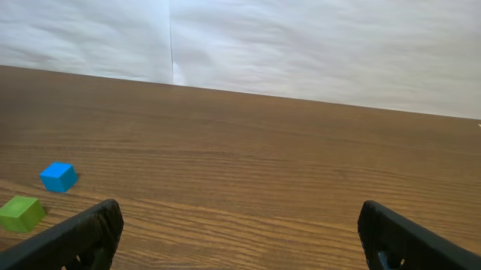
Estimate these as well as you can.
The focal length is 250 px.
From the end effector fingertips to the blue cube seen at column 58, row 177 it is 305 millimetres.
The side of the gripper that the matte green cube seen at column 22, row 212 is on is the left.
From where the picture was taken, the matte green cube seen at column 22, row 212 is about 255 millimetres away.
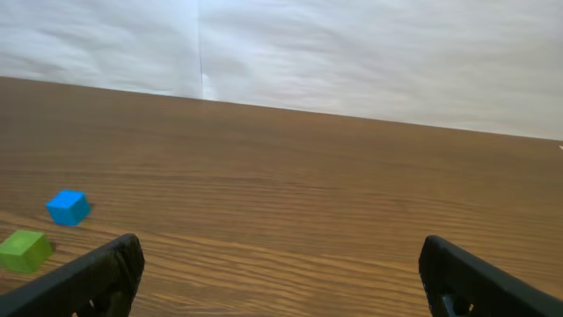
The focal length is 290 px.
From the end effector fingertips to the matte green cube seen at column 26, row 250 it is 279 millimetres.
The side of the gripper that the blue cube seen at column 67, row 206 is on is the left.
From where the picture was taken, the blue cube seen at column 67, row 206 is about 305 millimetres away.
